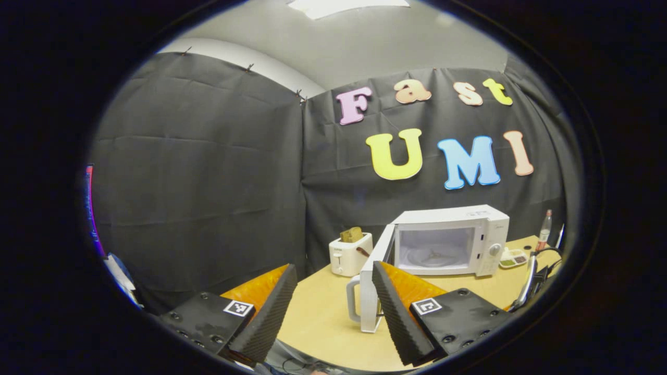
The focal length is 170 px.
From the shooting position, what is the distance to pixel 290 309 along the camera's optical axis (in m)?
0.395

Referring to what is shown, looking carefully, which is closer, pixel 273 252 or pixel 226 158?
pixel 226 158

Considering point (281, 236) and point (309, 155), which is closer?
point (281, 236)

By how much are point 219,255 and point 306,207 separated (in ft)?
2.273

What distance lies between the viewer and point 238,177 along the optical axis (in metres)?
0.774

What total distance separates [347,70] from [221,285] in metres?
3.179

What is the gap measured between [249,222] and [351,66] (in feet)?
8.937

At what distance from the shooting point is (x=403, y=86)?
2.925ft

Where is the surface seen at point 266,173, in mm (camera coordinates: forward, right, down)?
(918, -400, -120)

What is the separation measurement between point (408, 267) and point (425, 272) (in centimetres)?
7.6

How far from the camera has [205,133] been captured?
61.5 cm

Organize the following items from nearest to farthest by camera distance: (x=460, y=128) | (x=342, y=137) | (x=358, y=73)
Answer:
1. (x=460, y=128)
2. (x=342, y=137)
3. (x=358, y=73)

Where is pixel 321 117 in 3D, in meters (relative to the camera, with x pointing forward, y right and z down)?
(1.192, -0.100, -0.660)

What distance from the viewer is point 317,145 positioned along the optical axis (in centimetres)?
116.3

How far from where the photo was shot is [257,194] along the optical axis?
853 mm

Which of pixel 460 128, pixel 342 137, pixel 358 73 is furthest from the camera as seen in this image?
pixel 358 73

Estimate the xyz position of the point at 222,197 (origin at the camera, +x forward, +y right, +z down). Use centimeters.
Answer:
(68.3, -54.6, 3.0)

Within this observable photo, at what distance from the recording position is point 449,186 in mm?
758

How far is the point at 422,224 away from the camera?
1.560ft

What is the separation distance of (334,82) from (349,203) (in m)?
2.599

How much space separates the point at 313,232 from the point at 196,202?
2.609 feet

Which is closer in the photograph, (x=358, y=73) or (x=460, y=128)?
(x=460, y=128)

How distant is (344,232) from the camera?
0.718 meters
